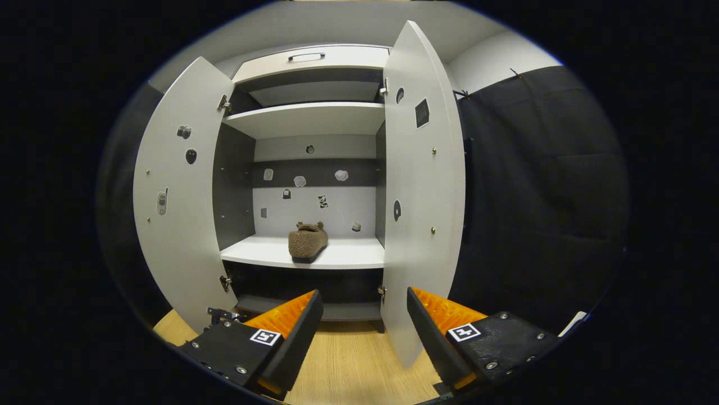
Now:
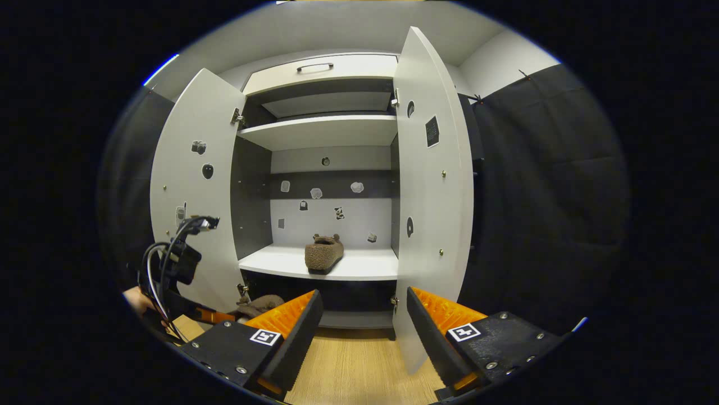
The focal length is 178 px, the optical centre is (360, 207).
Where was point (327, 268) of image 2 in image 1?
[312, 256]
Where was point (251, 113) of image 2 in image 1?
[238, 101]
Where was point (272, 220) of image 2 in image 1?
[254, 209]
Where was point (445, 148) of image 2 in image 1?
[435, 126]
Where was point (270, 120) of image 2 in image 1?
[256, 107]
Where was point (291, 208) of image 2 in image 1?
[274, 197]
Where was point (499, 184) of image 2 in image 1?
[483, 176]
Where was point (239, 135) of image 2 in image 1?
[224, 121]
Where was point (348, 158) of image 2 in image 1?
[333, 146]
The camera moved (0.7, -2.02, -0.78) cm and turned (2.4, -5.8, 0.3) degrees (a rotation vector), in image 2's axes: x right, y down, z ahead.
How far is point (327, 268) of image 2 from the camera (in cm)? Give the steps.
In image 1: (312, 256)
Lens distortion: too large to triangulate
Depth ≈ 43.7 cm
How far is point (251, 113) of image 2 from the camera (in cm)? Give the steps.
In image 1: (238, 101)
Lens distortion: too large to triangulate
Depth ≈ 45.4 cm
